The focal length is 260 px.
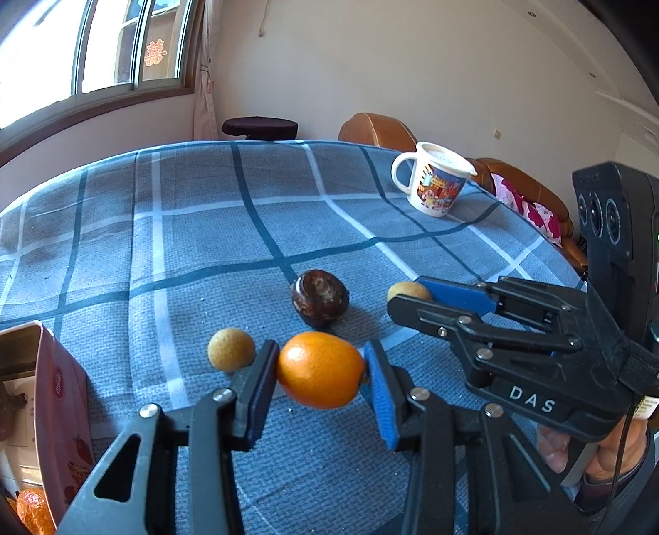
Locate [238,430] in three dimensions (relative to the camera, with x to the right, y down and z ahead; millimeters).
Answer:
(-27, 49, 62)

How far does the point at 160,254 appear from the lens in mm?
184

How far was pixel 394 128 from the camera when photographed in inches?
47.81

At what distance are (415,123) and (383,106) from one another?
35.7cm

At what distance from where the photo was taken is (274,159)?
31.0cm

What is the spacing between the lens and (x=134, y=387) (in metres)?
0.10

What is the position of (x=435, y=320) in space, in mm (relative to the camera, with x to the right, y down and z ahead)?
(55, 27, 121)

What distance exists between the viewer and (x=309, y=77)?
1801 mm

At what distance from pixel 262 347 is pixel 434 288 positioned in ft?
0.37

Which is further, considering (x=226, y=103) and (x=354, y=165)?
(x=226, y=103)

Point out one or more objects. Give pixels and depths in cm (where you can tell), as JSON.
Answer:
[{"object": "lidded cartoon mug", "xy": [437, 180], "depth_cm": 33.3}, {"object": "orange fruit", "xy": [33, 513]}, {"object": "pink tin box", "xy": [58, 413]}, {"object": "dark brown wrinkled fruit", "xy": [320, 298], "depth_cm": 16.5}]

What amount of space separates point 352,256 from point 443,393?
0.485 ft

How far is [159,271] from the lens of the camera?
0.561 ft

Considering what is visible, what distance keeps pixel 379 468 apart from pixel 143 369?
14.7cm

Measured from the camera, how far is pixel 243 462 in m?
0.09

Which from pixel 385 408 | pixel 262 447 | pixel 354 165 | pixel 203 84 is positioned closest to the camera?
pixel 385 408

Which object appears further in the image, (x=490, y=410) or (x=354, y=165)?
(x=354, y=165)

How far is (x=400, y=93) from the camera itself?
1878 mm
